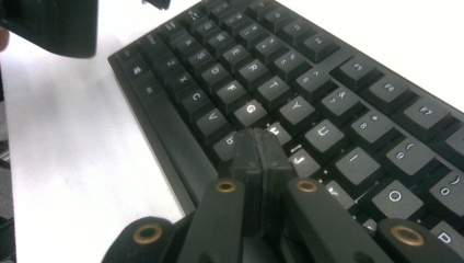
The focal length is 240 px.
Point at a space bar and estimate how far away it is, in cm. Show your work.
Location: (190, 161)
Endpoints: (168, 155), (195, 140)
Size in the image = √((195 - 168)² + (155 - 140)²) = 31 px
Real size ≈ 1.6 cm
Depth = focal length × real size / size in the image = 240 × 1.6 / 31 = 12.4 cm
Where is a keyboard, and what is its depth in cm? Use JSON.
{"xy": [238, 68], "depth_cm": 14.7}
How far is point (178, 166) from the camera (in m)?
0.122
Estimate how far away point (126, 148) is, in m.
0.155
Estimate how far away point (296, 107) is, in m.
0.121
